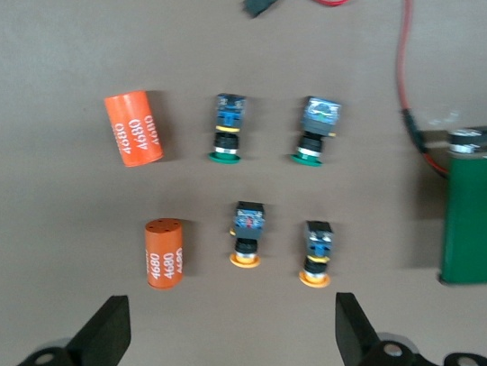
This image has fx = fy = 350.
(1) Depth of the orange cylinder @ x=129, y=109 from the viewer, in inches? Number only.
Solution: 15.1
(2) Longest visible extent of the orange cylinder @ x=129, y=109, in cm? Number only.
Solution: 7.9
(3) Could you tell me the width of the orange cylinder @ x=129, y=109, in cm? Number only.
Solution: 4.5
